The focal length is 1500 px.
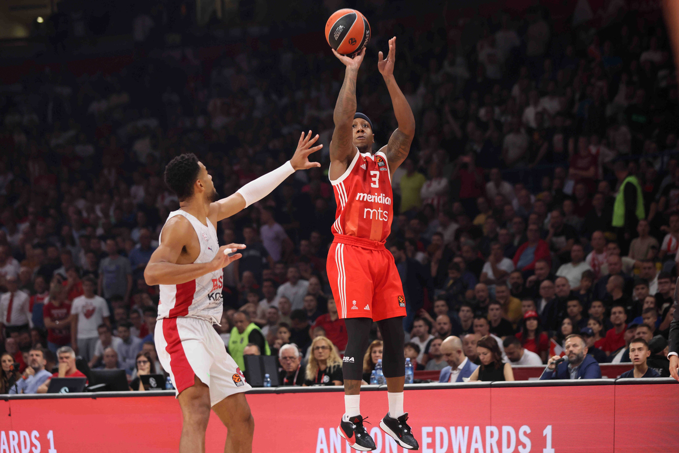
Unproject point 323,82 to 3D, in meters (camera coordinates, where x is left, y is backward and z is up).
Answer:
(0.34, -32.69, 3.12)

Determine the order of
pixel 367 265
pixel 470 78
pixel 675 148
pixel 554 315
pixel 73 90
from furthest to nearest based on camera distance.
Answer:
1. pixel 73 90
2. pixel 470 78
3. pixel 675 148
4. pixel 554 315
5. pixel 367 265

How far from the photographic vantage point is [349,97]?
406 inches

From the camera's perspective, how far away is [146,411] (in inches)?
573

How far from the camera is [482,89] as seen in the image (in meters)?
28.2

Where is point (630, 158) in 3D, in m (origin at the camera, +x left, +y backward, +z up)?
(-4.56, -23.52, 1.06)

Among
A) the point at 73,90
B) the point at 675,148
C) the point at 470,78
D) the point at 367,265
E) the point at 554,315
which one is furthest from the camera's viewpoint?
the point at 73,90

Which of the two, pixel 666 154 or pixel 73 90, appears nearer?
pixel 666 154

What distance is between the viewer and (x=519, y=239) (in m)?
23.0

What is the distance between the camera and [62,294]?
1049 inches

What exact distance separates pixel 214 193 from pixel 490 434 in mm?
3693

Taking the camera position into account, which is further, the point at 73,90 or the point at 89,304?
the point at 73,90

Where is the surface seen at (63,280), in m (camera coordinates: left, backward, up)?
(5.00, -27.22, -0.98)

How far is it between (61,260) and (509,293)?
37.2 ft

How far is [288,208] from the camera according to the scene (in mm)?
28219

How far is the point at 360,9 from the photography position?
33.6 meters

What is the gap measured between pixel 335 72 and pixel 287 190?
219 inches

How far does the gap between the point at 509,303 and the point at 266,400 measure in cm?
736

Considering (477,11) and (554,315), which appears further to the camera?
(477,11)

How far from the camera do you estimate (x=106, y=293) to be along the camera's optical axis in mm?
27312

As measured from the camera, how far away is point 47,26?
38.9 m

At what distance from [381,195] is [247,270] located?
15455 mm

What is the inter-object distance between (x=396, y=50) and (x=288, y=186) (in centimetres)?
412
